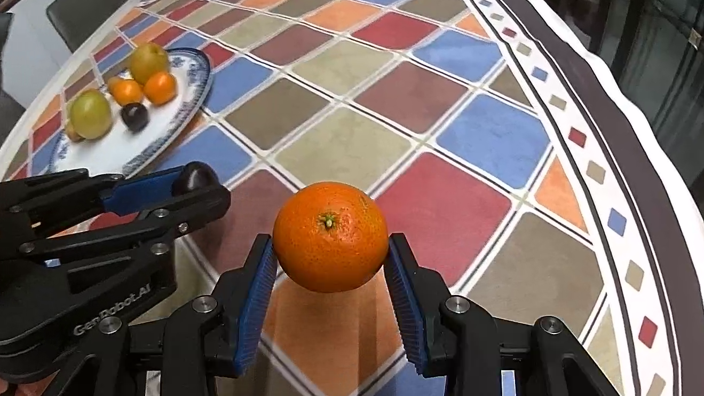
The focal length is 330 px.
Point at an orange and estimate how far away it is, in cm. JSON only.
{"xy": [329, 235], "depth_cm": 10.0}
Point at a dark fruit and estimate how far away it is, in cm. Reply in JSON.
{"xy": [133, 115], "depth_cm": 26.3}
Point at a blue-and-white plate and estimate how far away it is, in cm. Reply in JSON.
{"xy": [121, 150], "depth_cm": 26.3}
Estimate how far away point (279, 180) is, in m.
0.210
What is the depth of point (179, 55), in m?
0.342
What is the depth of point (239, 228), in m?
0.191
